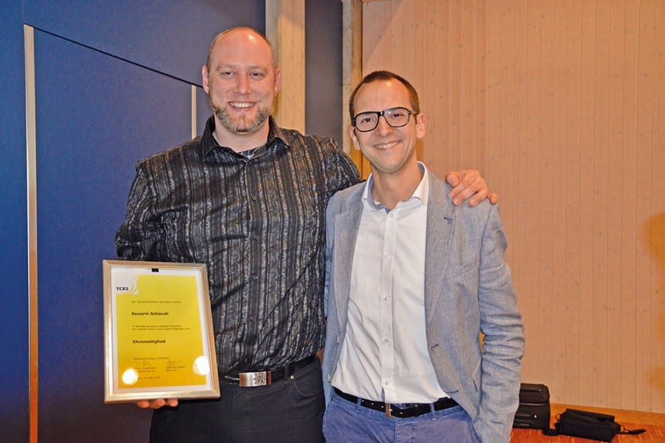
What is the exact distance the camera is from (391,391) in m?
1.86

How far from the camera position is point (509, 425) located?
1866mm

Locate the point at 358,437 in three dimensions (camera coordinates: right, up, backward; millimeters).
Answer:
(81, -662, -1927)

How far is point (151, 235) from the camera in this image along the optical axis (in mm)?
2197

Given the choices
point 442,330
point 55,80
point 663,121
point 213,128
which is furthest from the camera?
point 663,121

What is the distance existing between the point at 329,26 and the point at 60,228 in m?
3.71

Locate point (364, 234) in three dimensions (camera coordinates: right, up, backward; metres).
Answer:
(0.10, -0.04, -2.03)

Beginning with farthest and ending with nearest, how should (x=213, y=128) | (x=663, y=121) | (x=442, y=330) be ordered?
(x=663, y=121) > (x=213, y=128) > (x=442, y=330)

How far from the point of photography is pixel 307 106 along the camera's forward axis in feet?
17.0

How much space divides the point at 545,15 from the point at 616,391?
3.41 meters

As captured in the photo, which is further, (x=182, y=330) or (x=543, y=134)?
(x=543, y=134)

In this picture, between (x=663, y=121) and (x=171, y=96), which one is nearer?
(x=171, y=96)

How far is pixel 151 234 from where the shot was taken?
2.20 meters

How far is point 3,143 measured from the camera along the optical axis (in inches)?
96.0

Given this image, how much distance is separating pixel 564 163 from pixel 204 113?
135 inches

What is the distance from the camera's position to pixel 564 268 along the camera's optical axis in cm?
567

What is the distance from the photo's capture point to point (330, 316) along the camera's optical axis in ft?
6.79

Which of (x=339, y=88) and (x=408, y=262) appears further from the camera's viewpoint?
(x=339, y=88)

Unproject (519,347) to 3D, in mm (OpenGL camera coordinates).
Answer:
(567, -382, -1906)

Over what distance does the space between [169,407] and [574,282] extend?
14.7 feet

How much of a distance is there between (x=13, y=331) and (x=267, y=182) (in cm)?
124

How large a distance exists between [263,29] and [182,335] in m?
3.17

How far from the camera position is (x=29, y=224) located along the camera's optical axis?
257 cm
